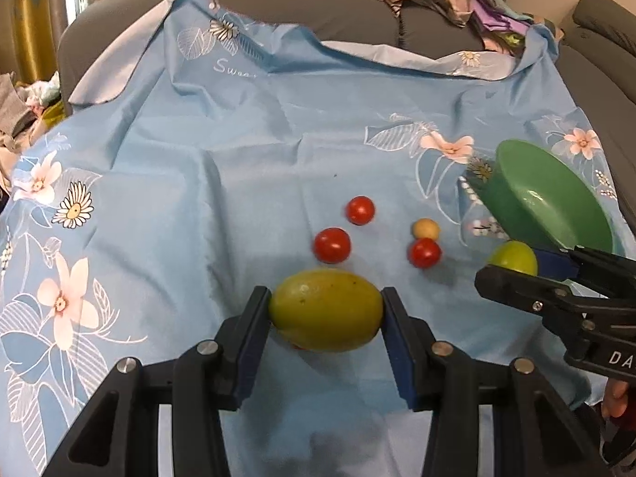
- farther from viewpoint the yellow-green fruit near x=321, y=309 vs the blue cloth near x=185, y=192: blue cloth
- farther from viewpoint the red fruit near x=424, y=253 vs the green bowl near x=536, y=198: green bowl
